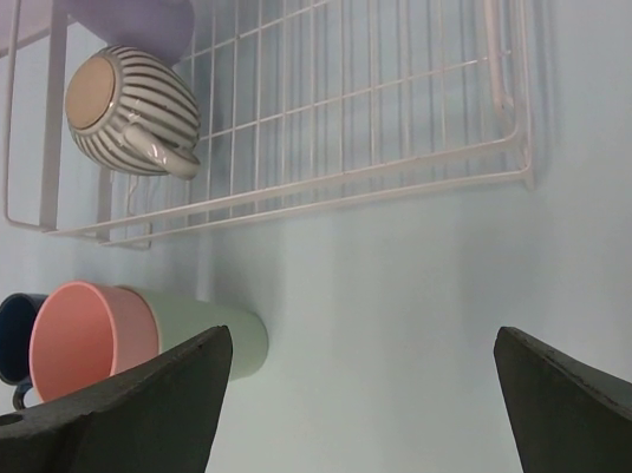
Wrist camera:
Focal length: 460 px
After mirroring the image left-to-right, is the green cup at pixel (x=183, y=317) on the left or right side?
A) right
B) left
A

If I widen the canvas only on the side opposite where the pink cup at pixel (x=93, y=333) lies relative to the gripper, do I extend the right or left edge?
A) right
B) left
A

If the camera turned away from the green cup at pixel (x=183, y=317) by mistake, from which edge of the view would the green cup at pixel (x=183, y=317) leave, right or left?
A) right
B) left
B

